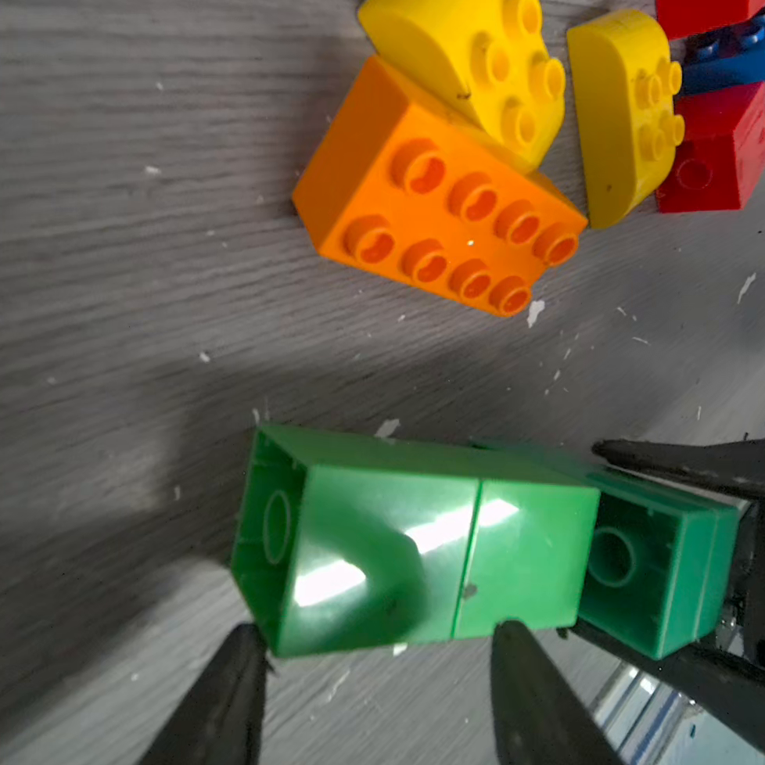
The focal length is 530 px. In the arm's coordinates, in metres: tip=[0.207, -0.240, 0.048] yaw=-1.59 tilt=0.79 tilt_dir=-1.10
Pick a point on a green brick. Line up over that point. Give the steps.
Green brick: at (394, 540)
Spot straight below the gripper: (369, 654)
Error right in the image ≈ 0.006 m
Error up in the image ≈ 0.019 m
Image right, in the arm's axes = (cos(yaw), sin(yaw)) = (cos(-1.59), sin(-1.59)) = (-0.019, -1.000)
Image up, in the arm's axes = (-sin(yaw), cos(yaw)) = (1.000, -0.019)
Move = error right × image right + error up × image up = 0.006 × (-0.019, -1.000) + 0.019 × (1.000, -0.019) = (0.019, -0.006) m
Target = tip + move = (0.207, -0.240) + (0.019, -0.006) = (0.226, -0.246) m
Length of the move = √(0.019² + (-0.006)²) = 0.01992 m
Already lined up (within 0.02 m)? 0.01992 < 0.02, so yes
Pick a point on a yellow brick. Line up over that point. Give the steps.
Yellow brick: at (452, 19)
Spot straight below the gripper: (369, 654)
Error right in the image ≈ 0.034 m
Error up in the image ≈ 0.115 m
Image right, in the arm's axes = (cos(yaw), sin(yaw)) = (cos(-1.59), sin(-1.59)) = (-0.019, -1.000)
Image up, in the arm's axes = (-sin(yaw), cos(yaw)) = (1.000, -0.019)
Move = error right × image right + error up × image up = 0.034 × (-0.019, -1.000) + 0.115 × (1.000, -0.019) = (0.114, -0.036) m
Target = tip + move = (0.207, -0.240) + (0.114, -0.036) = (0.321, -0.276) m
Length of the move = √(0.114² + (-0.036)²) = 0.120 m
Already lined up (within 0.02 m)? 0.120 ≥ 0.02, so no
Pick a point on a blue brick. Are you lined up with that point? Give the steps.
Blue brick: at (739, 55)
Spot straight below the gripper: (369, 654)
Error right in the image ≈ 0.202 m
Error up in the image ≈ 0.148 m
Image right, in the arm's axes = (cos(yaw), sin(yaw)) = (cos(-1.59), sin(-1.59)) = (-0.019, -1.000)
Image up, in the arm's axes = (-sin(yaw), cos(yaw)) = (1.000, -0.019)
Move = error right × image right + error up × image up = 0.202 × (-0.019, -1.000) + 0.148 × (1.000, -0.019) = (0.144, -0.205) m
Target = tip + move = (0.207, -0.240) + (0.144, -0.205) = (0.351, -0.445) m
Length of the move = √(0.144² + (-0.205)²) = 0.251 m
Lined up (within 0.02 m)? 0.251 ≥ 0.02, so no
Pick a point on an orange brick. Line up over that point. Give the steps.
Orange brick: at (415, 205)
Spot straight below the gripper: (369, 654)
Error right in the image ≈ 0.018 m
Error up in the image ≈ 0.076 m
Image right, in the arm's axes = (cos(yaw), sin(yaw)) = (cos(-1.59), sin(-1.59)) = (-0.019, -1.000)
Image up, in the arm's axes = (-sin(yaw), cos(yaw)) = (1.000, -0.019)
Move = error right × image right + error up × image up = 0.018 × (-0.019, -1.000) + 0.076 × (1.000, -0.019) = (0.076, -0.019) m
Target = tip + move = (0.207, -0.240) + (0.076, -0.019) = (0.283, -0.259) m
Length of the move = √(0.076² + (-0.019)²) = 0.078 m
Already lined up (within 0.02 m)? 0.078 ≥ 0.02, so no
